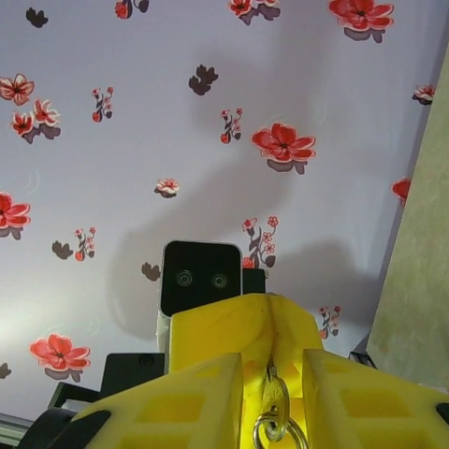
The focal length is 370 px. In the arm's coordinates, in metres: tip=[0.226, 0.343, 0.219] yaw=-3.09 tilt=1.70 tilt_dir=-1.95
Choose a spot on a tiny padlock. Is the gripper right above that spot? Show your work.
Tiny padlock: pixel (273, 404)
Where the gripper would land: (272, 367)
Error right in the image ≈ -0.011 m
Error up in the image ≈ 0.005 m (measured parallel to the ground, though from here the point appears below the landing spot)
Image right, in the arm's axes = (cos(yaw), sin(yaw)) = (cos(-3.09), sin(-3.09)) = (-0.999, -0.052)
Image up, in the arm's axes = (-sin(yaw), cos(yaw)) = (0.052, -0.999)
Move = error right · image right + error up · image up = -0.011 · (-0.999, -0.052) + 0.005 · (0.052, -0.999) = (0.011, -0.004) m
Target = tip + move = (0.226, 0.343) + (0.011, -0.004) = (0.237, 0.339) m
Distance to move = √(0.011² + (-0.004)²) = 0.012 m
Lined up (within 0.02 m)? 0.012 < 0.02, so yes
